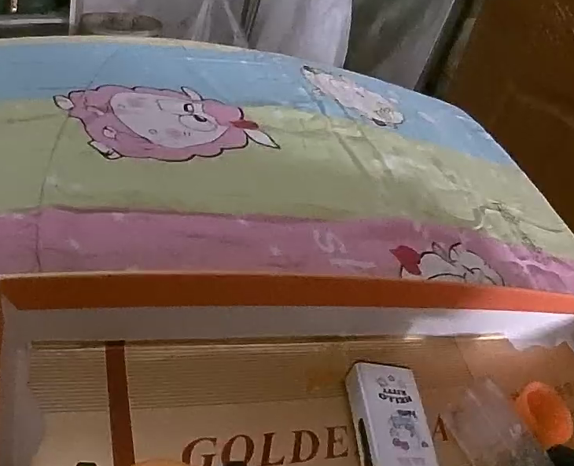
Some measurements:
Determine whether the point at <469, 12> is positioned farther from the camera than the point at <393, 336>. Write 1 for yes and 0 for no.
1
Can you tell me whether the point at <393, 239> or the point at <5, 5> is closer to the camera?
The point at <393, 239>
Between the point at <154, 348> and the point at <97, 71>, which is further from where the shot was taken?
The point at <97, 71>
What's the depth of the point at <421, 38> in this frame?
Roughly 119 cm
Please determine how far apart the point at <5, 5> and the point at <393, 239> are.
Roughly 148 cm
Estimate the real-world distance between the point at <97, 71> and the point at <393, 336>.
Roughly 28 cm
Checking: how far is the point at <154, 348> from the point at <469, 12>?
Roughly 113 cm
